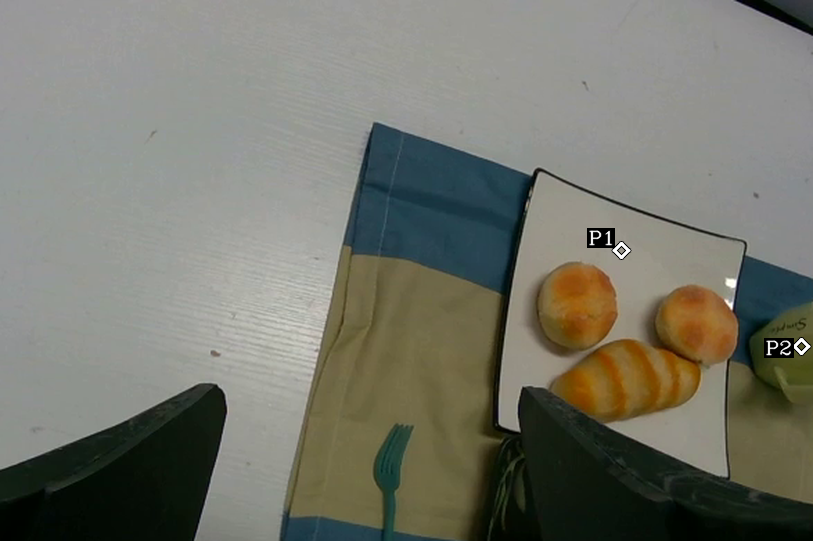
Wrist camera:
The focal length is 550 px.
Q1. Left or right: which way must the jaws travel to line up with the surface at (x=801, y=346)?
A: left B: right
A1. B

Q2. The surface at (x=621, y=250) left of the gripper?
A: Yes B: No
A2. B

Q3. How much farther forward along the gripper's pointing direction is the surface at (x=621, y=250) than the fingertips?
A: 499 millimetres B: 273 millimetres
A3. B

